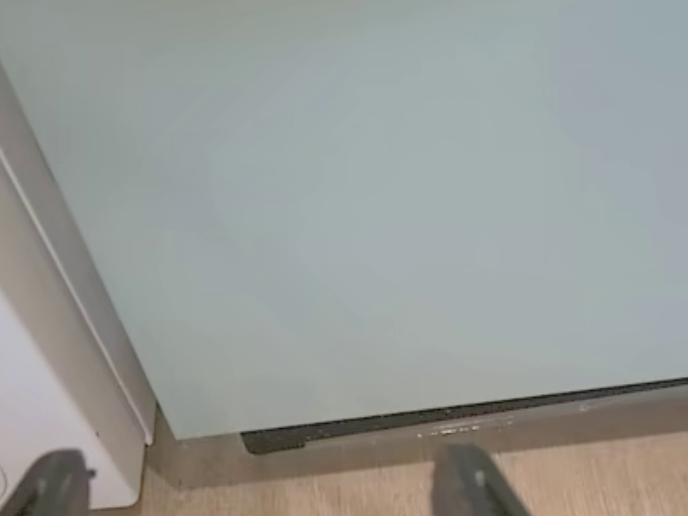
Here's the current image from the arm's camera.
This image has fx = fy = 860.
Estimate, in the real 3D scene, the distance from the pale teal cabinet seen at column 532, row 56 to pixel column 519, row 217.
1) 6.7 cm
2) 3.6 cm
1
Depth estimate for the pale teal cabinet seen at column 532, row 56, please.
1) 38.5 cm
2) 26.1 cm
3) 56.9 cm
2
how about pixel column 519, row 217, is it farther than 20 cm from the camera
1) No
2) Yes
2
Distance between pixel column 224, row 115 and pixel column 442, row 222 please
1) 30.7 cm
2) 56.3 cm
3) 9.1 cm
4) 16.7 cm
3
